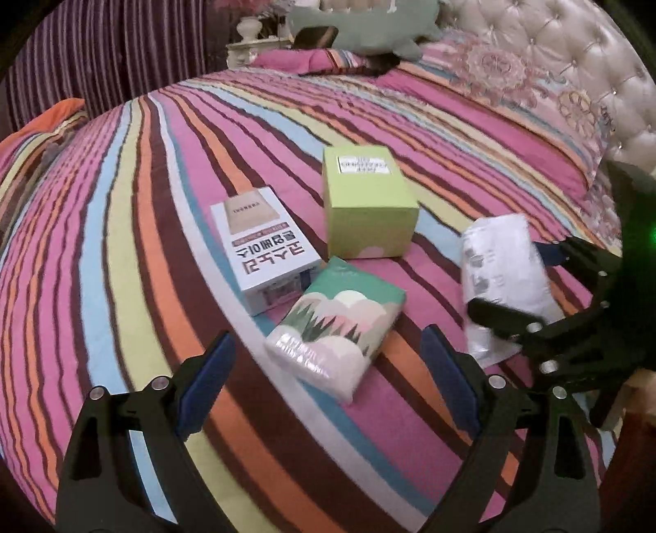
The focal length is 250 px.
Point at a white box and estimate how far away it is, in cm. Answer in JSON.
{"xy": [274, 261], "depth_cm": 13.0}
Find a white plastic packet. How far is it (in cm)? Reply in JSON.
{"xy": [502, 263], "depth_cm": 12.4}
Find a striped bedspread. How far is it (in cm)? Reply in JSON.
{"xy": [117, 282], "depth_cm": 14.3}
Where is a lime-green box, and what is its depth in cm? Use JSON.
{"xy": [372, 210], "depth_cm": 13.9}
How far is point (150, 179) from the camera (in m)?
0.22
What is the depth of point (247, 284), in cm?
12.1
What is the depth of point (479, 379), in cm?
6.8
